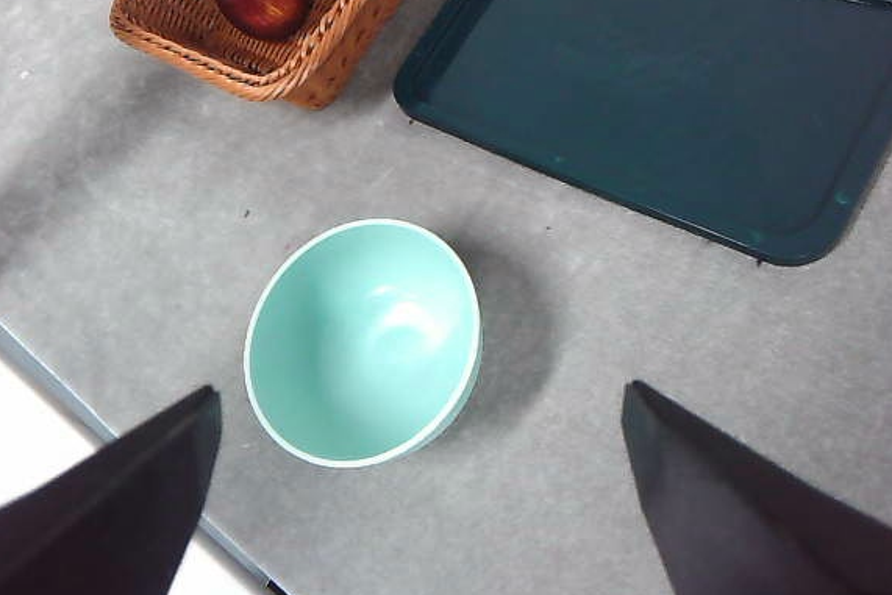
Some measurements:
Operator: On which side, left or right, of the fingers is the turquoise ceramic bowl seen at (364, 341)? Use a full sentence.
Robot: To center on the turquoise ceramic bowl seen at (364, 341), the arm must translate left.
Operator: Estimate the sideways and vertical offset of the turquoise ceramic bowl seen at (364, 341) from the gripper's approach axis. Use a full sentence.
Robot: The gripper should go 32 mm to the left and 122 mm down.
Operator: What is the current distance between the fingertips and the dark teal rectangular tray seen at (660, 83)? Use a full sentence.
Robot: The gap from the gripper tips to the dark teal rectangular tray seen at (660, 83) is around 316 mm.
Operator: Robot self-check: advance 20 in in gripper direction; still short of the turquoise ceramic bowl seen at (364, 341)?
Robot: No
